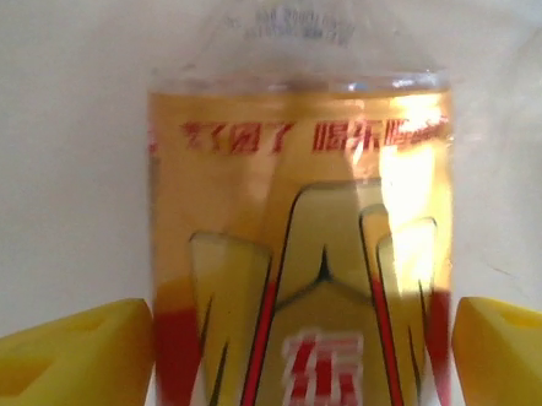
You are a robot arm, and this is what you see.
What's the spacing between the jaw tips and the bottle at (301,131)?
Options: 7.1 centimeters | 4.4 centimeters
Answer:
4.4 centimeters
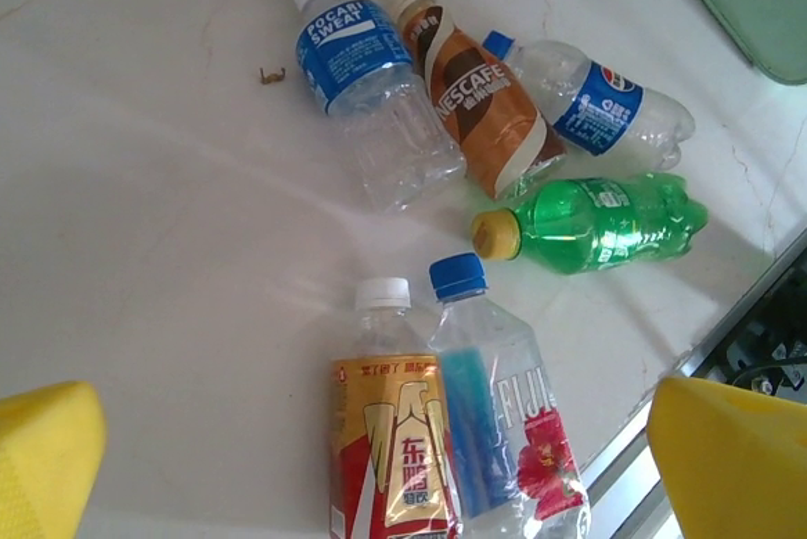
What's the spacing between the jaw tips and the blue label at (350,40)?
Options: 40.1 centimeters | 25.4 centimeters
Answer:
25.4 centimeters
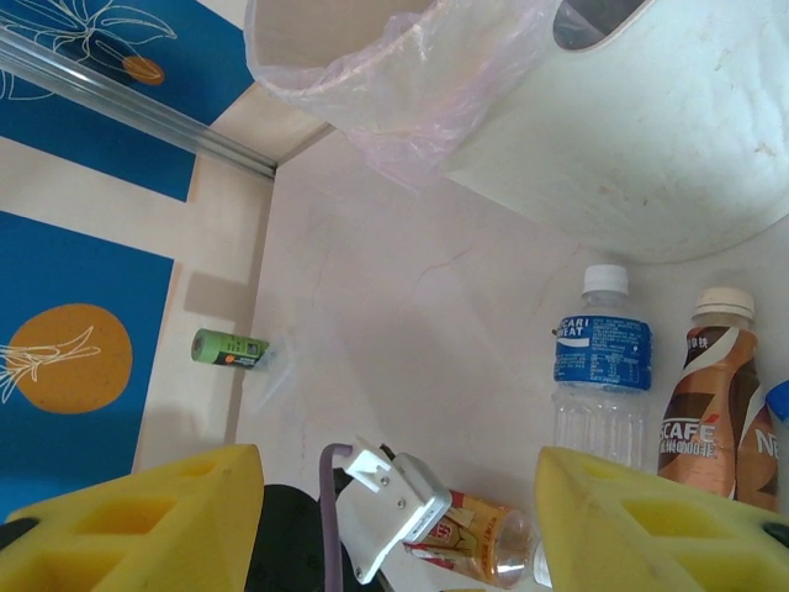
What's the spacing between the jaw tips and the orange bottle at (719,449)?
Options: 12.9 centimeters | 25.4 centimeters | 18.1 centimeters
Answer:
25.4 centimeters
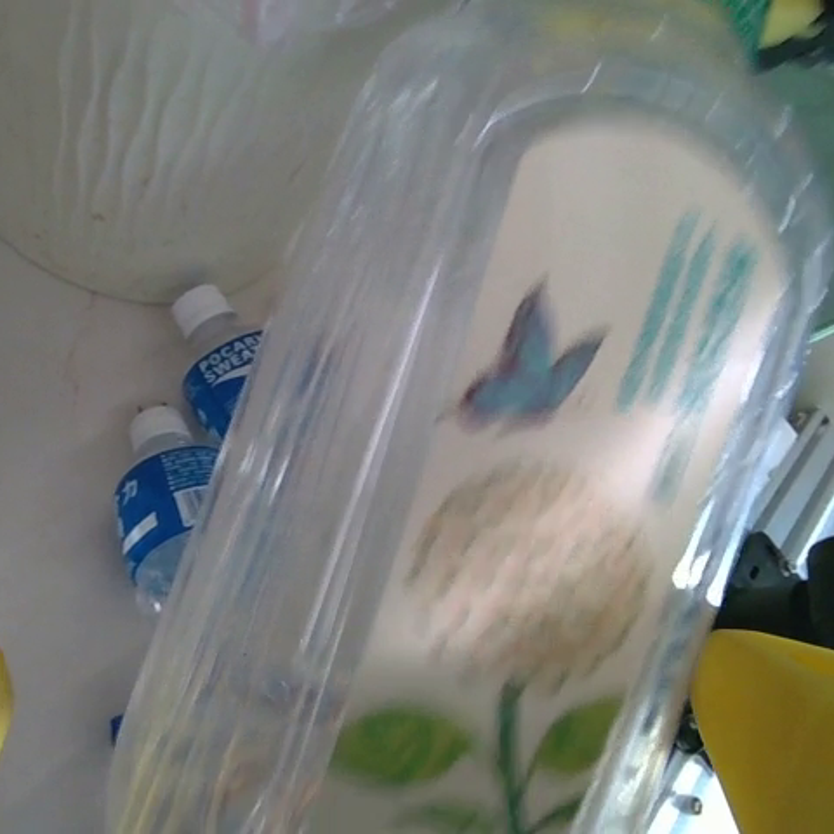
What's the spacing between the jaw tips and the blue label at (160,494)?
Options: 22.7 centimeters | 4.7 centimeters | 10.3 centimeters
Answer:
22.7 centimeters
